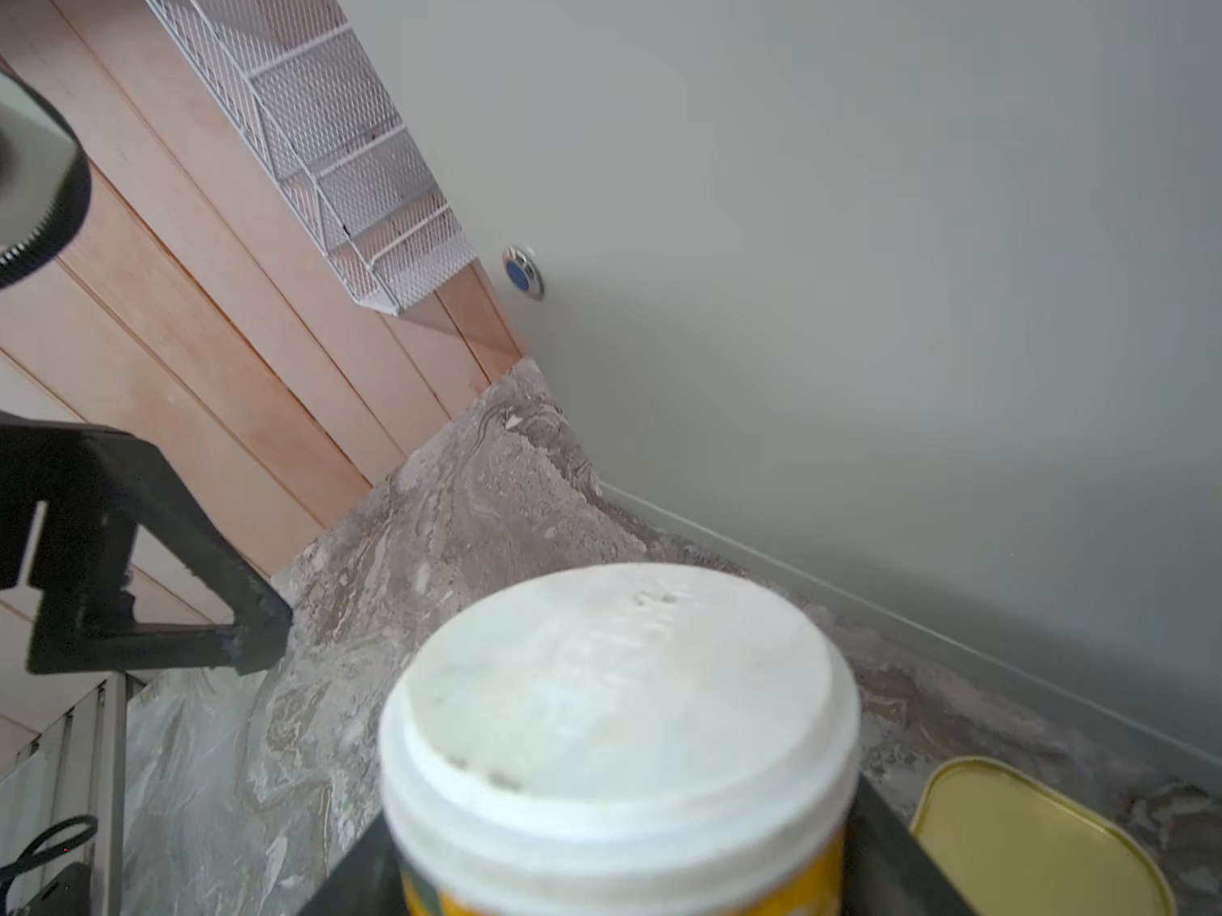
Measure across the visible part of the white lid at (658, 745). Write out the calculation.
Actual size ≈ 5.4 cm
Endpoints: (380, 760), (857, 735)
Size in the image = √((857 - 380)² + (760 - 735)²) = 478 px
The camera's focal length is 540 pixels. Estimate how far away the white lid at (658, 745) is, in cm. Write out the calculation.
Distance = focal length × actual size / size in the image = 540 × 5.4 / 478 = 6.1 cm
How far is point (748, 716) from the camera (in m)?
0.06
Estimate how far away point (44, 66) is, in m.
0.41
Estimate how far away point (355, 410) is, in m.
0.61
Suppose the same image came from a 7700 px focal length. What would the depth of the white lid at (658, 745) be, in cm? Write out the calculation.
Distance = focal length × actual size / size in the image = 7700 × 5.4 / 478 = 87.0 cm
